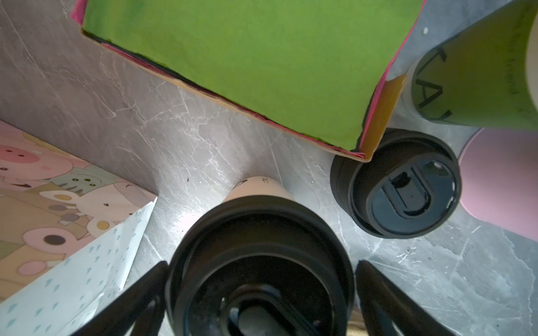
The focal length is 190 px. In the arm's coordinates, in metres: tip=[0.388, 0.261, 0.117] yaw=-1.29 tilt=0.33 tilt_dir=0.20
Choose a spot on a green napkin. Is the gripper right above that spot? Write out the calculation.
Green napkin: at (296, 58)
Spot straight below the gripper: (261, 201)
Error right in the picture ≈ 0.025 m
Error up in the picture ≈ 0.116 m
Picture right, in the arm's axes = (cos(yaw), sin(yaw)) = (cos(-1.29), sin(-1.29)) = (0.277, -0.961)
Picture up, in the arm's axes = (-sin(yaw), cos(yaw)) = (0.961, 0.277)
Move = error right × picture right + error up × picture up = 0.025 × (0.277, -0.961) + 0.116 × (0.961, 0.277) = (0.118, 0.008) m
Target = tip + move = (0.388, 0.261) + (0.118, 0.008) = (0.506, 0.269) m
Length of the move = √(0.118² + 0.008²) = 0.118 m
Lined up (within 0.02 m)? 0.118 ≥ 0.02, so no
